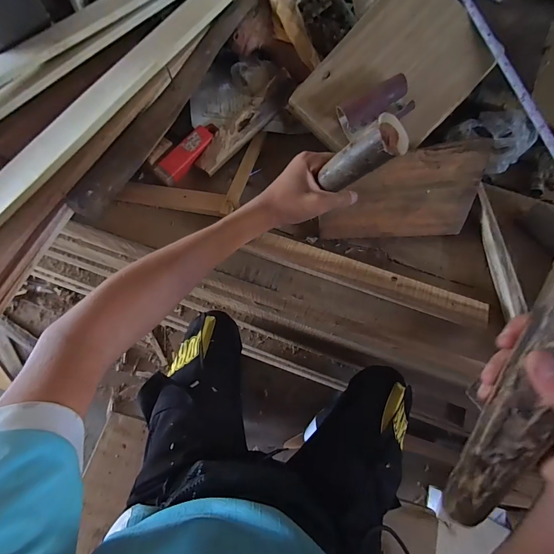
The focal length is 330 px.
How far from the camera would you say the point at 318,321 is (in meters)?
0.53

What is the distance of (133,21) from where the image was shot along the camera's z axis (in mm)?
501

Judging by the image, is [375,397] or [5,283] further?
[375,397]

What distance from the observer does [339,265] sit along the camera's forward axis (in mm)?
451

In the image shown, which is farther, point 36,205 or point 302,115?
point 302,115

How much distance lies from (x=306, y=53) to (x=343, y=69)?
81 mm

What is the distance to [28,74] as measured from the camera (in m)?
0.49

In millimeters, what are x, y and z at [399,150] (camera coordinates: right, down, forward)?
(101, -103, 265)

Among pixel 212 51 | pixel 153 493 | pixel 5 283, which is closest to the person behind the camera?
pixel 153 493

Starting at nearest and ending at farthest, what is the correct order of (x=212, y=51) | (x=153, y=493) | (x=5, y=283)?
(x=153, y=493) < (x=5, y=283) < (x=212, y=51)

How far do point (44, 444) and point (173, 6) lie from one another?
23.17 inches

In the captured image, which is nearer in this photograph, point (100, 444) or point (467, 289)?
point (467, 289)

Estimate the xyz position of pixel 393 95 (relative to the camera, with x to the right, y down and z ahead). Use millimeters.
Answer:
(163, -251, 453)

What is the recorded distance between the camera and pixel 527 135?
0.49 m

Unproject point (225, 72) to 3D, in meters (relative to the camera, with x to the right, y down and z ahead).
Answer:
(-0.083, -0.336, 0.553)

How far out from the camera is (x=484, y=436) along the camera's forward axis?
0.658 ft

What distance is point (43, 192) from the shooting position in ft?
1.42

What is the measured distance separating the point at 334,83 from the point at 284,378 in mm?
805

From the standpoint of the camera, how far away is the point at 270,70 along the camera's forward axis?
0.56 meters

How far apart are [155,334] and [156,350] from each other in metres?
0.05

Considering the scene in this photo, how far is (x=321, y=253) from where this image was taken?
18.16 inches

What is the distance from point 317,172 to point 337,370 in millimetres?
570

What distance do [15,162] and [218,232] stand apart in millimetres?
321
